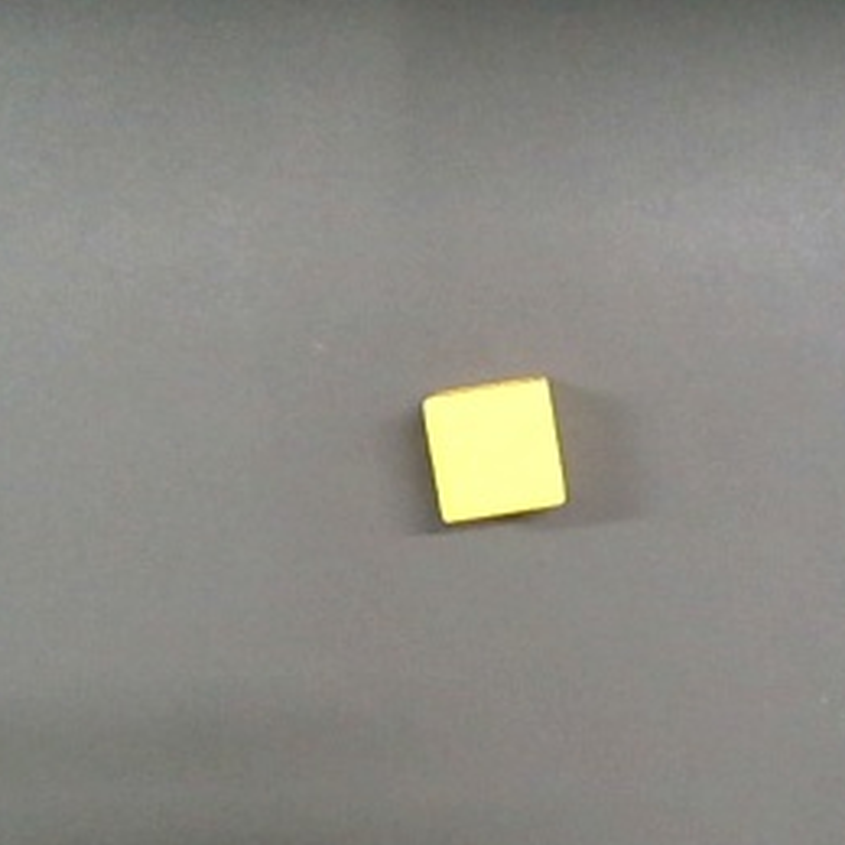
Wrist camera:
Q1. Not the length, the width: how wide is the block, in meters? Leave out the unit.
A1. 0.049

Q2. What's the depth to the block, in meters? Leave out the unit.
A2. 0.496

